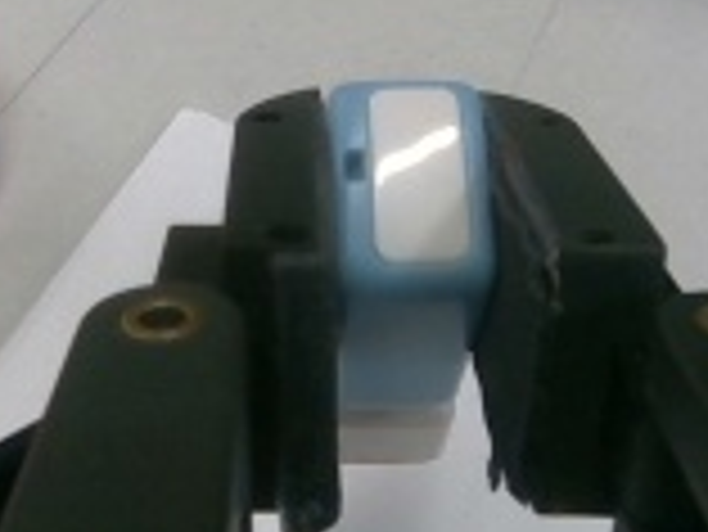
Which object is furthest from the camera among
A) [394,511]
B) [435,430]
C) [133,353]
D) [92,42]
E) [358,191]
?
[92,42]

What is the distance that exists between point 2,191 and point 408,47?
0.316ft

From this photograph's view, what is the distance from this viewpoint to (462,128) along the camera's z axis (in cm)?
10.5

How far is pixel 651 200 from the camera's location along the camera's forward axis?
21.5 centimetres

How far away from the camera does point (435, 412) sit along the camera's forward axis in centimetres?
11.9

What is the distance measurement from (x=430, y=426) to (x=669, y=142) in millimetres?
129

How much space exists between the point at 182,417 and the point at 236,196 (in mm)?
31

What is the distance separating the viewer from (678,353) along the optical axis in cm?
7.6

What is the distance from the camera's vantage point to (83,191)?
191 mm

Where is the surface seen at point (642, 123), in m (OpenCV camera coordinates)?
(0.066, -0.033, 0.227)

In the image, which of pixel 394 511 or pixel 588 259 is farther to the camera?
pixel 394 511

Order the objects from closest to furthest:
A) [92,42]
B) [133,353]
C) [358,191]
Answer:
[133,353]
[358,191]
[92,42]

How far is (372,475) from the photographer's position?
0.543 feet

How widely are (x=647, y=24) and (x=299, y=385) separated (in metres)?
0.189

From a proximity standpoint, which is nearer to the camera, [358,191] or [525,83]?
[358,191]

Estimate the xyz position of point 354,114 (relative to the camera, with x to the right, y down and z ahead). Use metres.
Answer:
(0.000, -0.016, 0.106)

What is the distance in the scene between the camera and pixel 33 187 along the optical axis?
0.623 feet

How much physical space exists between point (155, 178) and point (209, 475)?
0.135 m

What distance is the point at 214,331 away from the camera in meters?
0.078

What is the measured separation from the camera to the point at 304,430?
3.49 inches

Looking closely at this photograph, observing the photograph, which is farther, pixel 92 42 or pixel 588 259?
pixel 92 42

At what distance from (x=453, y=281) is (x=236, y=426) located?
37 millimetres

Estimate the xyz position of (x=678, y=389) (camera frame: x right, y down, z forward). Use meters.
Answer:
(0.025, 0.009, 0.075)
